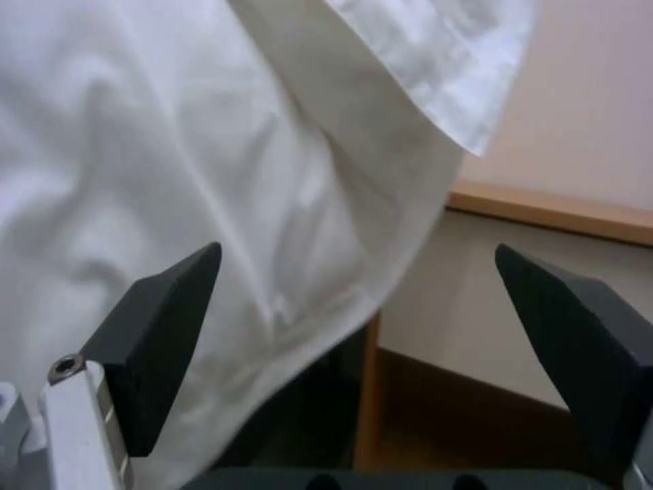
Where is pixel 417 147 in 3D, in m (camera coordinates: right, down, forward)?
(0.071, -0.055, 0.259)

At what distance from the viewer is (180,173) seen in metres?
0.136

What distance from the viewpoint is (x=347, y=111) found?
0.229 meters

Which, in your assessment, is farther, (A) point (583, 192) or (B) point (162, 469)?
(A) point (583, 192)

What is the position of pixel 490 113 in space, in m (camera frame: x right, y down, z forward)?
(0.103, -0.061, 0.209)

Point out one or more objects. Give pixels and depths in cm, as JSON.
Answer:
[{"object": "bedsheet", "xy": [204, 171], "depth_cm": 14.7}]

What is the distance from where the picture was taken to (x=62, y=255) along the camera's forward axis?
0.327 ft

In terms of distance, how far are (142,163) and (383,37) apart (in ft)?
0.447

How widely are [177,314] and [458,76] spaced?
0.628 feet

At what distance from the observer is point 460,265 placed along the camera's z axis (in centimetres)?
39.0

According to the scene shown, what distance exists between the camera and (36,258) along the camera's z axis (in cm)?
9.4

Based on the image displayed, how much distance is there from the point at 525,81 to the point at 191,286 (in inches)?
28.13

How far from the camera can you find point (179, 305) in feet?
0.308

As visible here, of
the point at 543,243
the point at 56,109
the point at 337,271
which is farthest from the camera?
the point at 543,243

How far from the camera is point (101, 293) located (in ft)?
0.362

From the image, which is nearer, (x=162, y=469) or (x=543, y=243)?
(x=162, y=469)

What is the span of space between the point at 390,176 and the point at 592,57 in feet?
1.860

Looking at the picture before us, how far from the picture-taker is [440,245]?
0.395 metres
